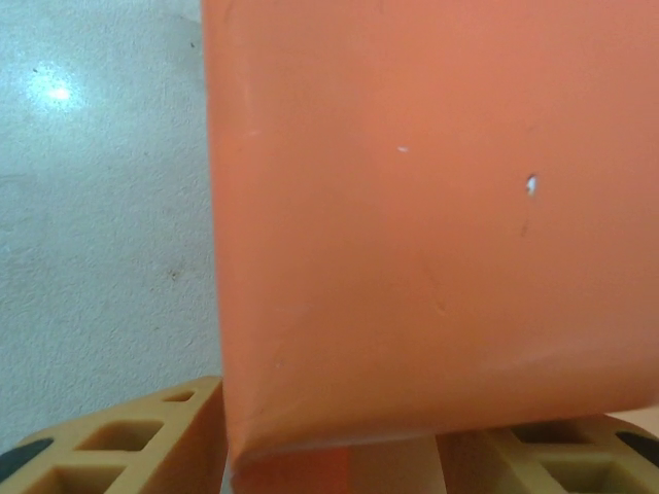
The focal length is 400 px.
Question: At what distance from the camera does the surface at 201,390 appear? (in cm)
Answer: about 8.2 centimeters

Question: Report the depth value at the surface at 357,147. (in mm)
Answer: about 59 millimeters

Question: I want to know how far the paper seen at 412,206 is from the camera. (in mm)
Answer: about 57 millimeters

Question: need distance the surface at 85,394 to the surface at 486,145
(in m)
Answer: about 0.124 meters

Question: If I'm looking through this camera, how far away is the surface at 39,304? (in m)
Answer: about 0.122 meters

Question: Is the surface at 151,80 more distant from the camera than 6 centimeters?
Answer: yes

